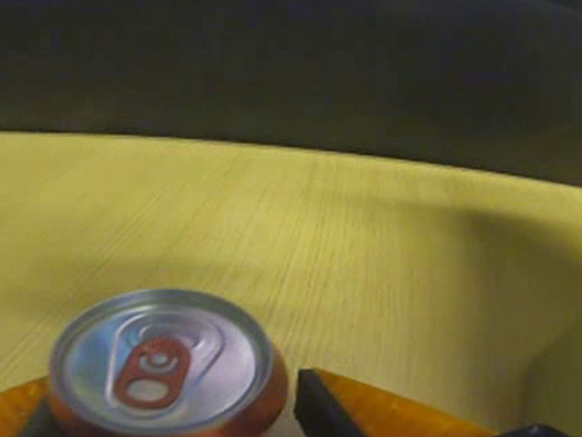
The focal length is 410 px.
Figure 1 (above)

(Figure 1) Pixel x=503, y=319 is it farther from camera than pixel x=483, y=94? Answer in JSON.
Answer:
{"value": false}
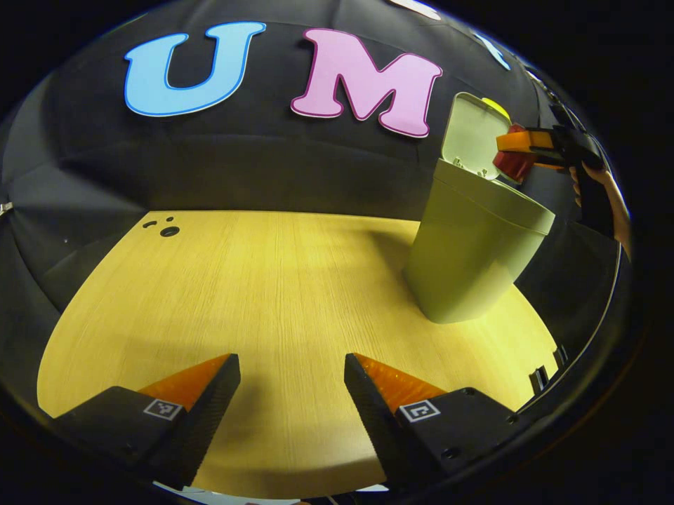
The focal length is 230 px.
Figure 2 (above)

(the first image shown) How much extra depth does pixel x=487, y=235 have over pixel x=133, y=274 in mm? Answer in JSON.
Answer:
{"value_mm": 98}
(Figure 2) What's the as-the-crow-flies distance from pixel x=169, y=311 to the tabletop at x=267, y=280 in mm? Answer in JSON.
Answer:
{"value_mm": 191}
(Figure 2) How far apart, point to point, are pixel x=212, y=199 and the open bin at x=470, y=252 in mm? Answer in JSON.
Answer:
{"value_mm": 619}
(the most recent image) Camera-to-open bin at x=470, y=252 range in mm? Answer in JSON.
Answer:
{"value_mm": 302}
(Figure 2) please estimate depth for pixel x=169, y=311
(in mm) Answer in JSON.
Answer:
{"value_mm": 285}
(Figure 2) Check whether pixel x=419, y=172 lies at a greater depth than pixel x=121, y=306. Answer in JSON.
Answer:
{"value": true}
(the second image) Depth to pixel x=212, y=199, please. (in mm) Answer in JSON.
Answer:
{"value_mm": 546}
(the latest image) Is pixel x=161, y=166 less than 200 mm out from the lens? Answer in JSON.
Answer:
{"value": false}
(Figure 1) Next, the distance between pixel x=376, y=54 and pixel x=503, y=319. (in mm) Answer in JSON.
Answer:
{"value_mm": 272}
